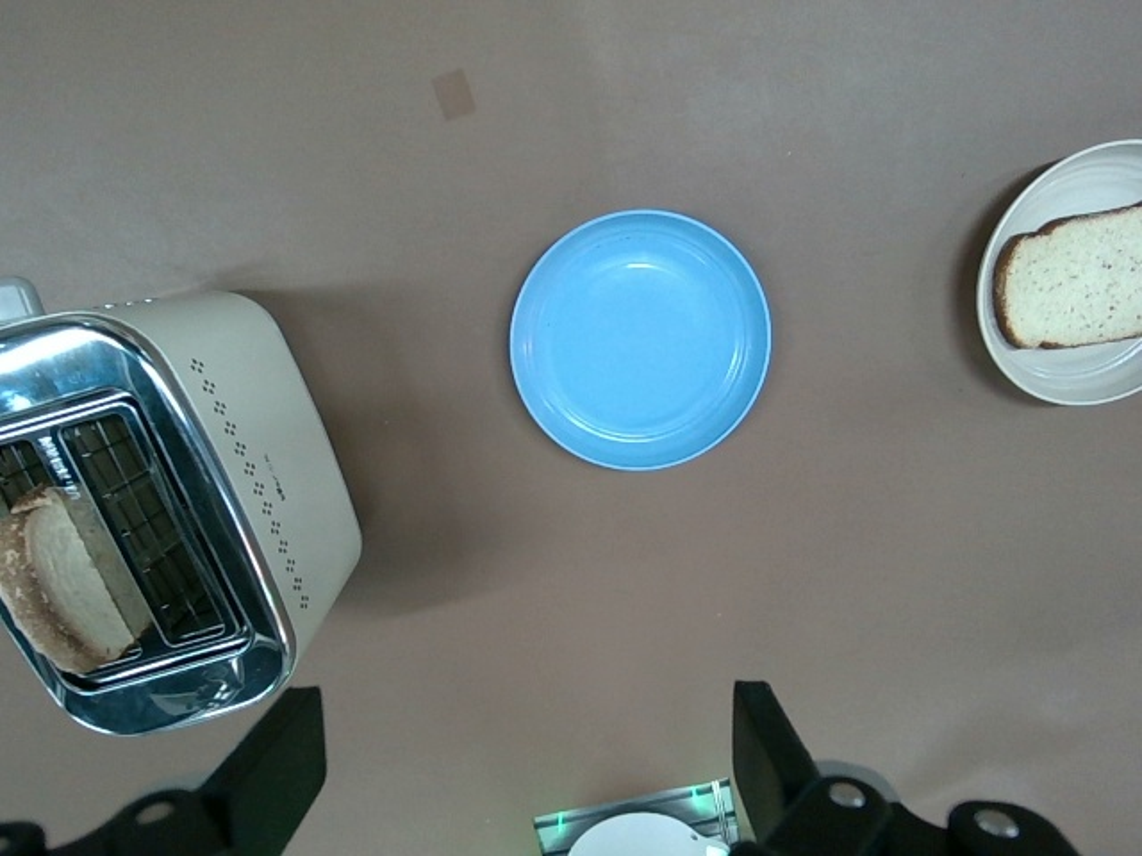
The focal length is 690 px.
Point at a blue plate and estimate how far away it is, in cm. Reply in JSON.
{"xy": [639, 321], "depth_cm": 53.5}
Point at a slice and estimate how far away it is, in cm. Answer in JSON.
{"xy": [1067, 277], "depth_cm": 52.9}
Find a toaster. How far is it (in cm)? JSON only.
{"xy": [168, 409], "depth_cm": 36.4}
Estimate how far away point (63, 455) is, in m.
0.37
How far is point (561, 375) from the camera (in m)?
0.54
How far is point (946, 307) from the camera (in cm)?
54.9
